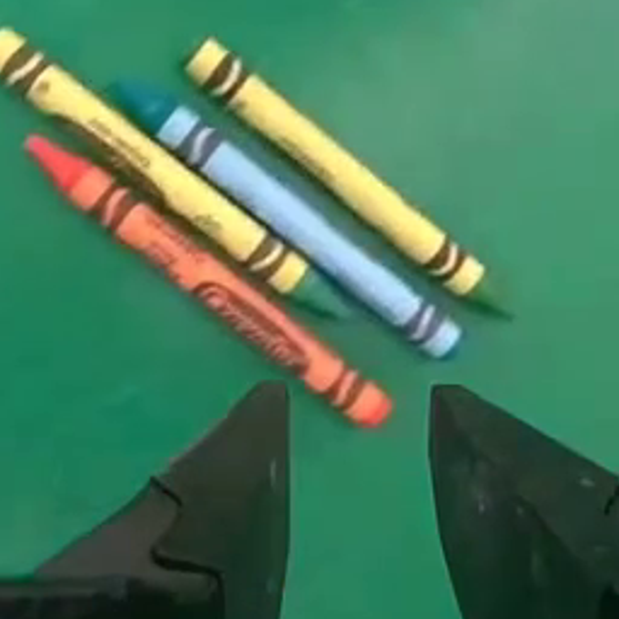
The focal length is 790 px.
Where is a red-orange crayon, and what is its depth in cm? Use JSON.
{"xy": [83, 180], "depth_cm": 15.6}
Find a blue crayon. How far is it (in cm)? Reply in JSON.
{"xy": [153, 107], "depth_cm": 15.9}
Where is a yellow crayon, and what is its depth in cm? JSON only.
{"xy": [218, 68], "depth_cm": 16.0}
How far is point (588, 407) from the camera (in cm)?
18.5
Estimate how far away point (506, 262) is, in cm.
18.0
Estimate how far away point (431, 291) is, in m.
0.176
